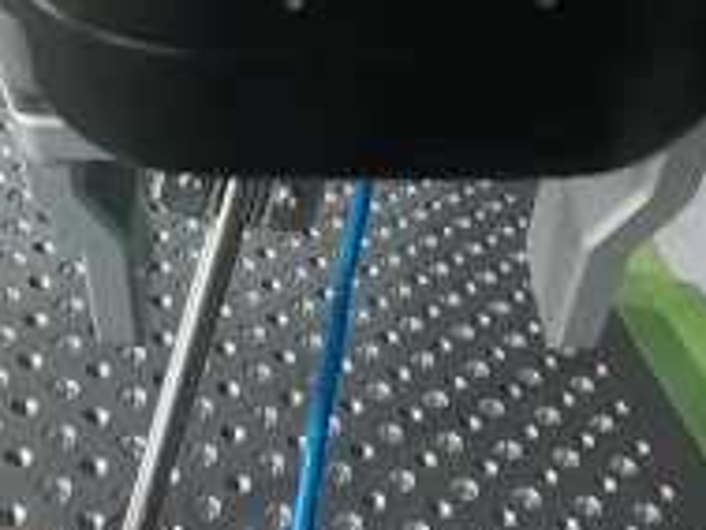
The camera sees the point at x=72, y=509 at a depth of 11 in.
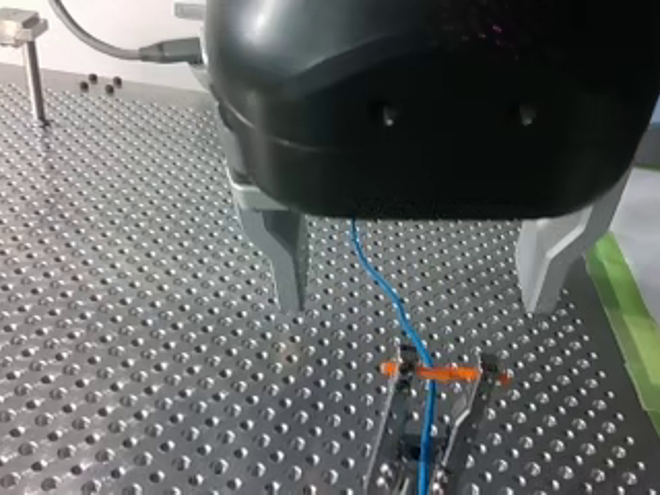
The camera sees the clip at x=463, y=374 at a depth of 7 in.
